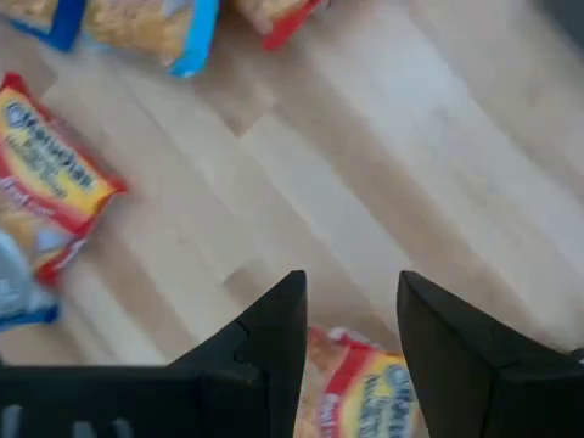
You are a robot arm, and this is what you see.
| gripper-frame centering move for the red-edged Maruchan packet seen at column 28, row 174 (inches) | left: 9.6, down: 0.8 |
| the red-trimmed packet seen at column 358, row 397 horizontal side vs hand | right |
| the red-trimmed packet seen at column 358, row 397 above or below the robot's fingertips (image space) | below |
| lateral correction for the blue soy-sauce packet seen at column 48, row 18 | left |
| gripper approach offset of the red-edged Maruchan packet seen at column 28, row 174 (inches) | 8.4 |
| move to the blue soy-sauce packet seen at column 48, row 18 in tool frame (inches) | left: 8.7, up: 3.8, forward: 9.6 |
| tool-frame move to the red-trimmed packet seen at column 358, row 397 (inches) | right: 0.8, down: 6.3, forward: 4.7 |
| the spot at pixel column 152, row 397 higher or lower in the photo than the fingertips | lower |
